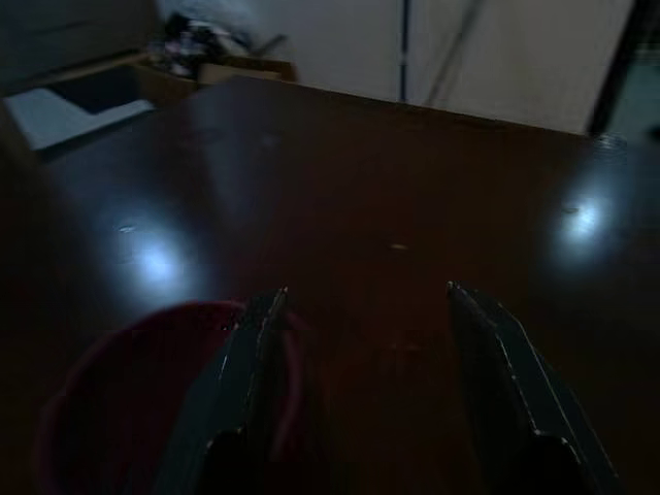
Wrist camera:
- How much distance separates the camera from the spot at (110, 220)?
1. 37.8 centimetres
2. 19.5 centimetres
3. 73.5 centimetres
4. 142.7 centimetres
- 1.
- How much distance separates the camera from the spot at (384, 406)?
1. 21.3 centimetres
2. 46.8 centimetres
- 1.
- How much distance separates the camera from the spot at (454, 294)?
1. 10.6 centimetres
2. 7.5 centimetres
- 1.
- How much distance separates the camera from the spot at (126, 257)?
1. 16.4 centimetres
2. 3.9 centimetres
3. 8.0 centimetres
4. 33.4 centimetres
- 4.
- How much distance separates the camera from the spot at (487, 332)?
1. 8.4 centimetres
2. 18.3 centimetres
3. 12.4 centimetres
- 1.
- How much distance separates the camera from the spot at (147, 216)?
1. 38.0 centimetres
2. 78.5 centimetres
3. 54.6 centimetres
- 1.
